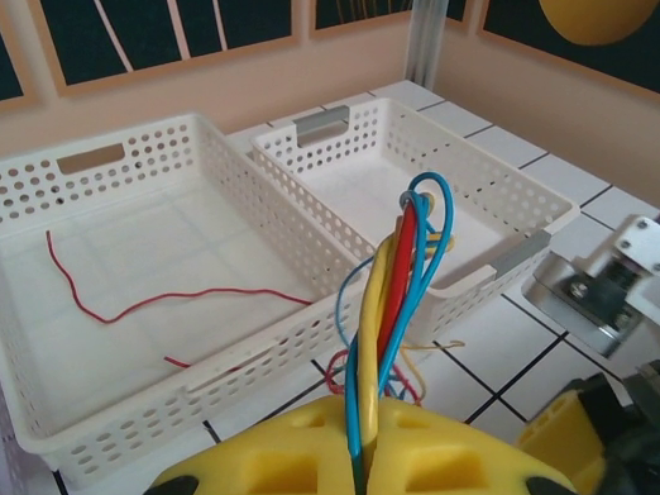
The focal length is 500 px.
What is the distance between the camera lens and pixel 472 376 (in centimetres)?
42.5

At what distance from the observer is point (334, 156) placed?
63.0 centimetres

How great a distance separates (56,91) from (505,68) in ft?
2.090

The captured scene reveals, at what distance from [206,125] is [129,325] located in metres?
0.242

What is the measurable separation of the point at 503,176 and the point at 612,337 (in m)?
0.380

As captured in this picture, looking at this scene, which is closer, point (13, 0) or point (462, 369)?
point (462, 369)

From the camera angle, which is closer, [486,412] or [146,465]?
[146,465]

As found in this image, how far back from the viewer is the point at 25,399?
33.5 cm

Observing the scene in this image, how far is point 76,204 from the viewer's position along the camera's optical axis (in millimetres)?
554

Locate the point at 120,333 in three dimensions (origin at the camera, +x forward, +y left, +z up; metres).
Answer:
(0.441, 0.182, -0.075)

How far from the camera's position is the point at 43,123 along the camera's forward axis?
56.0cm

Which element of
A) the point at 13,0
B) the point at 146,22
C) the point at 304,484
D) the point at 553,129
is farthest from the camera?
the point at 553,129

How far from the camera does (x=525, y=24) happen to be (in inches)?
28.88

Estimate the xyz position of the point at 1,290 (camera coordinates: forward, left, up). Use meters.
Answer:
(0.434, 0.280, -0.037)

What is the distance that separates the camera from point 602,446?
9.08 inches

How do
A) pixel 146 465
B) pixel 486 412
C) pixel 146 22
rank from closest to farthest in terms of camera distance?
pixel 146 465
pixel 486 412
pixel 146 22

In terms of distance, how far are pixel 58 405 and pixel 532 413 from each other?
0.371m

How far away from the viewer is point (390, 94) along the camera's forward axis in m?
0.831

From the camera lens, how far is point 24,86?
0.529 m

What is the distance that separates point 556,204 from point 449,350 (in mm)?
188

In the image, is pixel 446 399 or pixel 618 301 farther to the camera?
pixel 446 399

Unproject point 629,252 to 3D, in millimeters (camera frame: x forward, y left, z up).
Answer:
(175, -107, -2)

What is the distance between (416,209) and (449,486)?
0.164 feet
